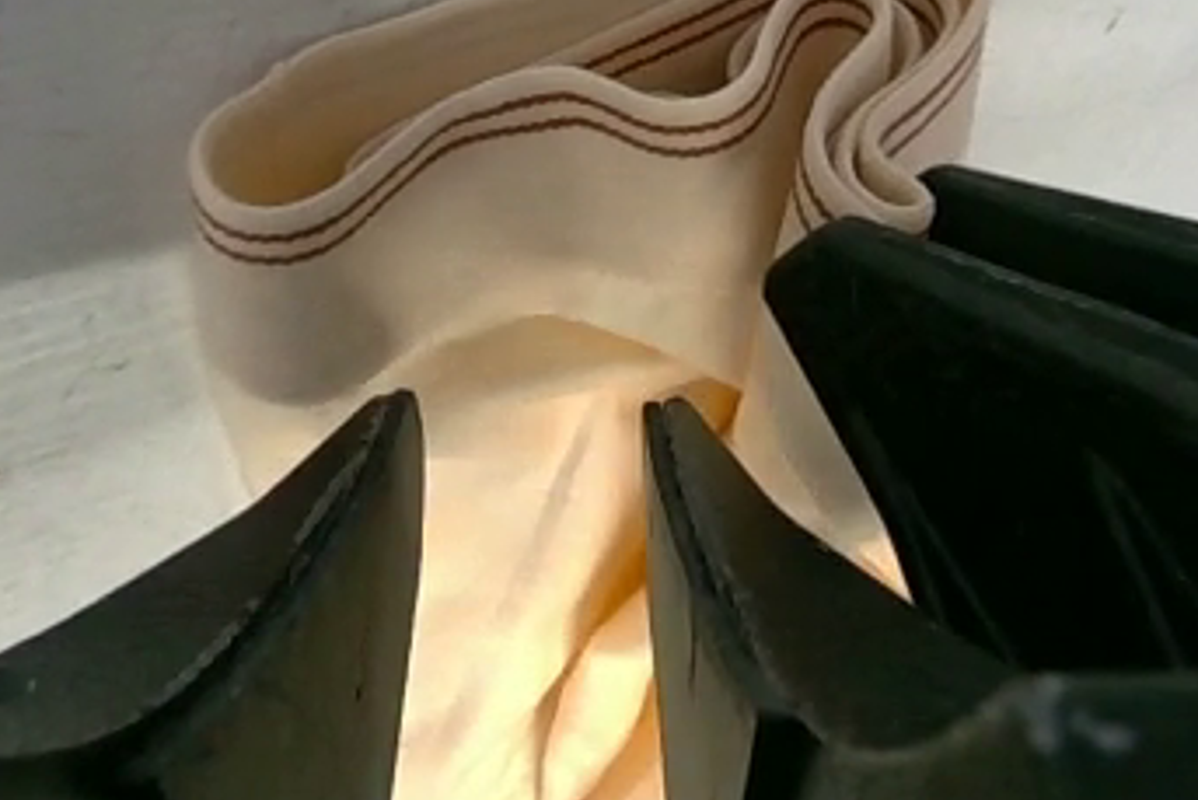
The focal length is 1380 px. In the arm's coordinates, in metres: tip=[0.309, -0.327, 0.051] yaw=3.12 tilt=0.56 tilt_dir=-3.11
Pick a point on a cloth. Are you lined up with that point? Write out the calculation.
Cloth: at (508, 200)
Going straight down, the gripper lands at: (479, 336)
Error right in the picture ≈ 0.005 m
Error up in the picture ≈ 0.020 m
Picture right, in the arm's axes = (cos(yaw), sin(yaw)) = (cos(3.12), sin(3.12)) = (-1.000, 0.022)
Picture up, in the arm's axes = (-sin(yaw), cos(yaw)) = (-0.022, -1.000)
Move = error right × picture right + error up × picture up = 0.005 × (-1.000, 0.022) + 0.020 × (-0.022, -1.000) = (-0.005, -0.020) m
New position = tip + move = (0.309, -0.327) + (-0.005, -0.020) = (0.304, -0.347) m
Distance to move = √((-0.005)² + (-0.020)²) = 0.021 m
Lined up (within 0.02 m)? 0.021 ≥ 0.02, so no
